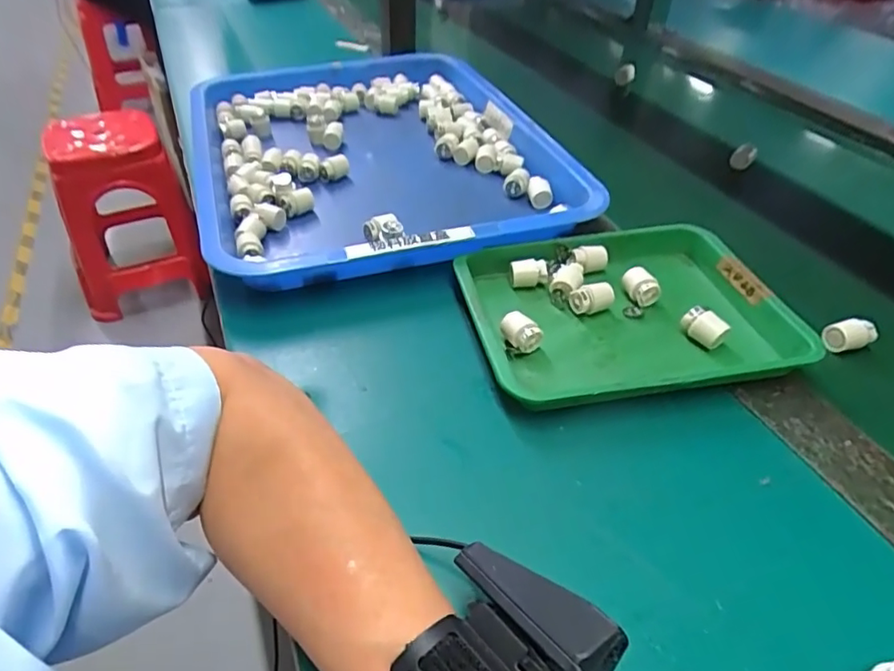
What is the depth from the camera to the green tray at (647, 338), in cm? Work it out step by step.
Edge pixels: (491, 370), (807, 324)
Physical size parallel to the image plane ~ 23.2 cm
Size in pixels = sqrt((807 - 491)**2 + (370 - 324)**2) = 319 px
Focal length ~ 570 px
Depth = focal length * physical size / size in pixels = 570 * 23.2 / 319 = 41.5 cm
